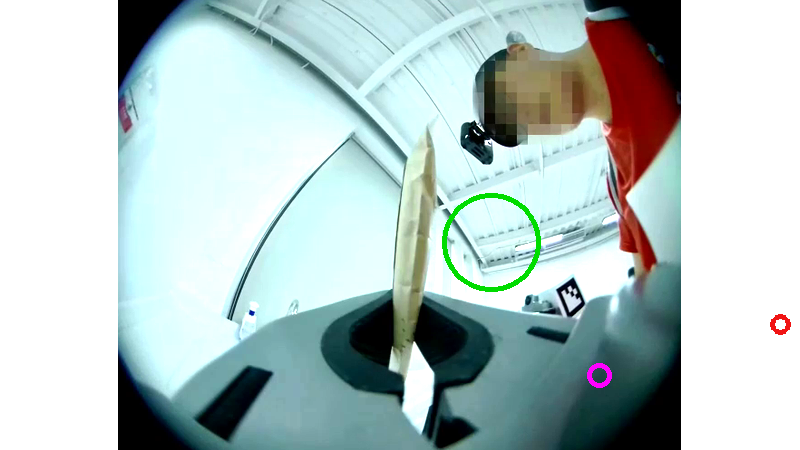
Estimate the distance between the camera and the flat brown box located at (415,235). 0.2 ft.
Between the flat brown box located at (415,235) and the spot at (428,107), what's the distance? That's roughly 5.6 ft.
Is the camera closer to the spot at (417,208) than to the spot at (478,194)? yes
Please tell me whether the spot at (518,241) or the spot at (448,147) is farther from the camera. It would be the spot at (518,241).
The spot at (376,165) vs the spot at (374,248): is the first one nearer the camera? no
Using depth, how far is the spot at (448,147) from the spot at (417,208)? approx 5.9 ft
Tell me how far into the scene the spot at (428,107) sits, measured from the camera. Depth: 3.8 ft.
